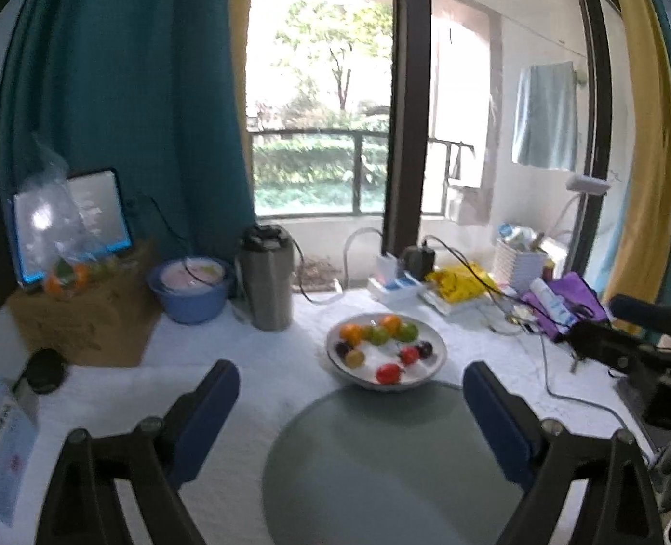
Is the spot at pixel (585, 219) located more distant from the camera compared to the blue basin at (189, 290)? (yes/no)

Yes.

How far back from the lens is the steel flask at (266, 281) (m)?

I'd estimate 0.450 meters.

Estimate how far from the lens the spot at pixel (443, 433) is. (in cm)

Close to 29.9 centimeters.

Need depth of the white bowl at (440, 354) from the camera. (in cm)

Roughly 40.1 centimeters.

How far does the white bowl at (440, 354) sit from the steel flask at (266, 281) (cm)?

Approximately 28.5 centimeters.

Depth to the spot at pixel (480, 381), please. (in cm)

It's about 9.3 centimeters away.

